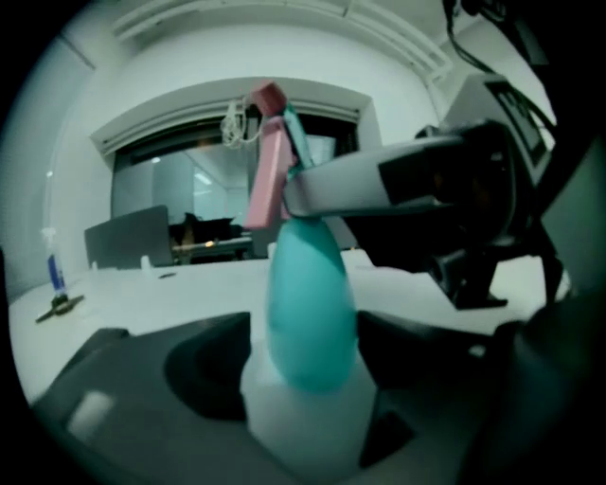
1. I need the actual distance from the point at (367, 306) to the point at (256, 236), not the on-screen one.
42 cm
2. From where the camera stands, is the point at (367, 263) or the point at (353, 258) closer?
the point at (367, 263)
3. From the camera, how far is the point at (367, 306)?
19 cm
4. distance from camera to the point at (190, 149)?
89 cm
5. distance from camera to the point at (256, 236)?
49 cm
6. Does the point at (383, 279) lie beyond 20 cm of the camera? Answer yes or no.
yes
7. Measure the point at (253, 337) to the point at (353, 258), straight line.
39 cm
